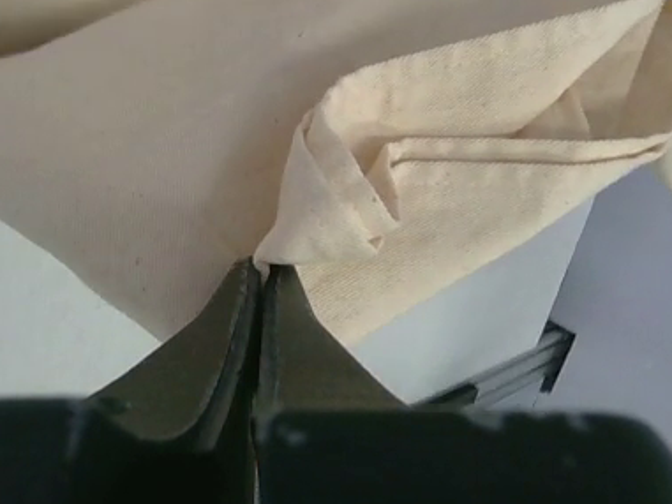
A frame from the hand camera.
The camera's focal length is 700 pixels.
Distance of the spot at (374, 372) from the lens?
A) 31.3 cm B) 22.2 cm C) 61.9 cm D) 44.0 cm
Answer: C) 61.9 cm
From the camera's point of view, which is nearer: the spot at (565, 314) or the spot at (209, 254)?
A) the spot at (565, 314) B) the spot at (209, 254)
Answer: B) the spot at (209, 254)
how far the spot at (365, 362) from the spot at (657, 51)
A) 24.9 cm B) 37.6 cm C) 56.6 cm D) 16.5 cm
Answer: B) 37.6 cm
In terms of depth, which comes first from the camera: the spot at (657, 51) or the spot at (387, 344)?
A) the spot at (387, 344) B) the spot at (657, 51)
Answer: B) the spot at (657, 51)
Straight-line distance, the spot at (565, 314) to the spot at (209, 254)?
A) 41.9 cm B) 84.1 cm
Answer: B) 84.1 cm
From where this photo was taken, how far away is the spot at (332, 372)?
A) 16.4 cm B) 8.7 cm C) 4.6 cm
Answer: B) 8.7 cm
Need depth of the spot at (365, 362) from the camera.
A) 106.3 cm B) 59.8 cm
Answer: B) 59.8 cm
